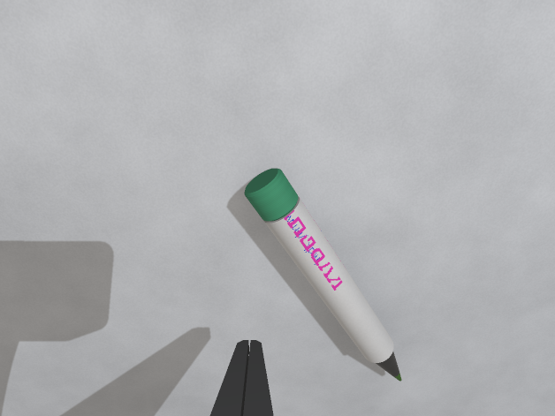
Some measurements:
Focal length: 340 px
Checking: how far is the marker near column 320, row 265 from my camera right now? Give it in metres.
It's 0.135m away.
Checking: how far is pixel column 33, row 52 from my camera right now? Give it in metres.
It's 0.110m away.
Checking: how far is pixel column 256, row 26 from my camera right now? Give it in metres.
It's 0.109m away.
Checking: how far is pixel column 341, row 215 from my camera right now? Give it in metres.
It's 0.143m away.
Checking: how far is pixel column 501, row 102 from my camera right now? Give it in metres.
It's 0.122m away.
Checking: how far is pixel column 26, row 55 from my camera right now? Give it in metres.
It's 0.111m away.
